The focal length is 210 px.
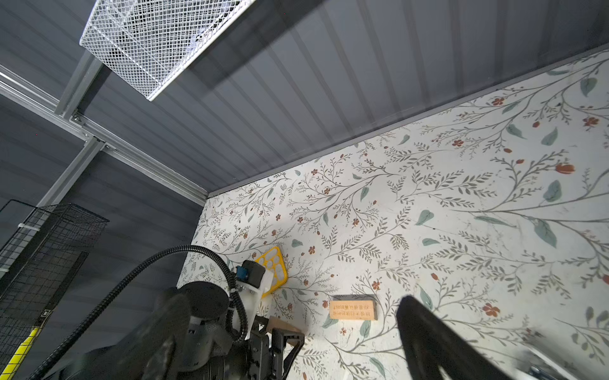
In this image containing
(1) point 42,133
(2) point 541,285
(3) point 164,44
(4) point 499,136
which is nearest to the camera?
(2) point 541,285

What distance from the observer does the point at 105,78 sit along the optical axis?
509 mm

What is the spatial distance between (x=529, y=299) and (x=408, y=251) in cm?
13.3

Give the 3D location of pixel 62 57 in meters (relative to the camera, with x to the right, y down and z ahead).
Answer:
(-0.512, -0.265, 0.470)

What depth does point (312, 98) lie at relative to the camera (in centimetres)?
48.1

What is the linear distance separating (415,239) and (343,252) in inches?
4.90

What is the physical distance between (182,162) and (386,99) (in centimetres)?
66.8

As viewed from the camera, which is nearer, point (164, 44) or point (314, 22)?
point (164, 44)

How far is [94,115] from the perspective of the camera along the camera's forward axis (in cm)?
61.5

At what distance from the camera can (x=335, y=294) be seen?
378mm

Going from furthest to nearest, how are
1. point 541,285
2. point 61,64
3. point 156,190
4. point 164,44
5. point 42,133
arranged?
1. point 156,190
2. point 42,133
3. point 61,64
4. point 164,44
5. point 541,285

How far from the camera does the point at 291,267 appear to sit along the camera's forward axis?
0.46 m

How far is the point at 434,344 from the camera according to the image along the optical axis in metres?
0.07

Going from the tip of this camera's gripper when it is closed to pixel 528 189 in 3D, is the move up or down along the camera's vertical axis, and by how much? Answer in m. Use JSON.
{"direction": "up", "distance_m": 0.045}

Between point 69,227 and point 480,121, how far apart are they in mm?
884

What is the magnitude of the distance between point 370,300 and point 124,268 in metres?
0.71

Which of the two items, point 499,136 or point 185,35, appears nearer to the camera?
point 185,35

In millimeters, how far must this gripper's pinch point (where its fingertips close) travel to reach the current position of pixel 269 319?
353

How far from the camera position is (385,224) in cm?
38.6

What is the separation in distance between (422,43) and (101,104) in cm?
77.6

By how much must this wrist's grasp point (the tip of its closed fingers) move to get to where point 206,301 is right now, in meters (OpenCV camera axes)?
(-0.095, 0.071, 0.143)

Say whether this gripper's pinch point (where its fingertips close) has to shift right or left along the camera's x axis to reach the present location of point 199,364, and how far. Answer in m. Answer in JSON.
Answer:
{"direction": "left", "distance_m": 0.094}

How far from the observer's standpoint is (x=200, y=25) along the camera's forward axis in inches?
10.95

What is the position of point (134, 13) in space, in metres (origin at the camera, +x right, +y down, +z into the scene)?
(-0.245, -0.248, 0.327)

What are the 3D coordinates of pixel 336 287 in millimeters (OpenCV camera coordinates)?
(76, 173, 384)

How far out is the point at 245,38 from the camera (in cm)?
39.8

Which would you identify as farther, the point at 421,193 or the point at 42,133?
the point at 42,133
